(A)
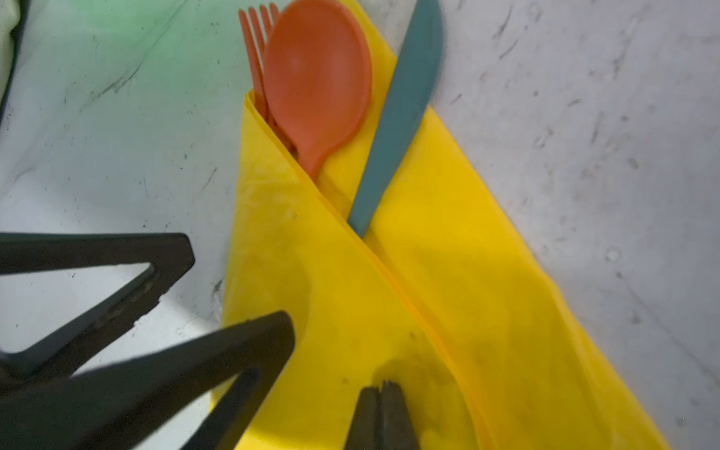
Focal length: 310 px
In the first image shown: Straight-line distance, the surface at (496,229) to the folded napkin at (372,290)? 1.6 inches
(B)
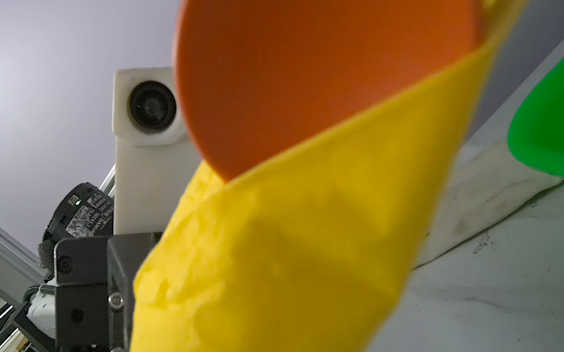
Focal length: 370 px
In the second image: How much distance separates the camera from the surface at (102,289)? 6.3 inches
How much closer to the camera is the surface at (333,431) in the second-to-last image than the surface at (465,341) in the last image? 11.2 inches
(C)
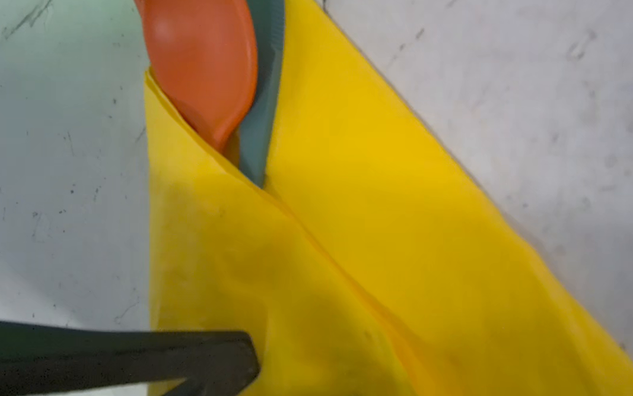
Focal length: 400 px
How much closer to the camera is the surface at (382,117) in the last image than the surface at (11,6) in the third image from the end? 7.6 inches
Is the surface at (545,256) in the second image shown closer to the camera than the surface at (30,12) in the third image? no
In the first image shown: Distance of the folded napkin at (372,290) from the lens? 3.8 inches
